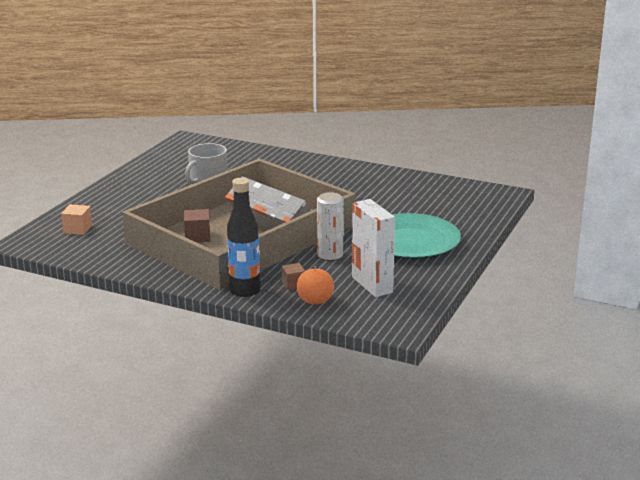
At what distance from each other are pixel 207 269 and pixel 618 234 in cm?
150.2

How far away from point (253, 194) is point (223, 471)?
690 millimetres

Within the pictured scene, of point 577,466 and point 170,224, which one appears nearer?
point 170,224

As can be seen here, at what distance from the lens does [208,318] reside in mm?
3210

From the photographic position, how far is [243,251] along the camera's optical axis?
205.3cm

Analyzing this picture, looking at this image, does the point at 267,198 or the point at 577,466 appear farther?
the point at 577,466

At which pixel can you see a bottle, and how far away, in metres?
(243, 243), 2.046 metres

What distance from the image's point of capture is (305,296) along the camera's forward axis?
2041mm

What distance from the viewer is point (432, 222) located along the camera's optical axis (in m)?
2.36

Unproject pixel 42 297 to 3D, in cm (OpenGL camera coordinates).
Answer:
(-85.2, -17.6, -333.0)

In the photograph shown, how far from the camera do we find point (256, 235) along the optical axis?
205.7cm

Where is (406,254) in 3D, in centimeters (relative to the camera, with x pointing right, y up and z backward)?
(17.8, -3.0, -223.2)

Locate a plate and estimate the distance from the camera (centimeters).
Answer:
[423,235], 232.4 centimeters

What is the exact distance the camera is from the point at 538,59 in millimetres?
4768

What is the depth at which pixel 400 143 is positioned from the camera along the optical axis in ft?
14.66

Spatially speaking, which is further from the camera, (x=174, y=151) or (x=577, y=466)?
(x=174, y=151)

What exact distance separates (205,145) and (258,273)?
24.01 inches

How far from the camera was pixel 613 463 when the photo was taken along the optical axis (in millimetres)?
2588

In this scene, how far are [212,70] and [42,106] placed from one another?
2.490ft
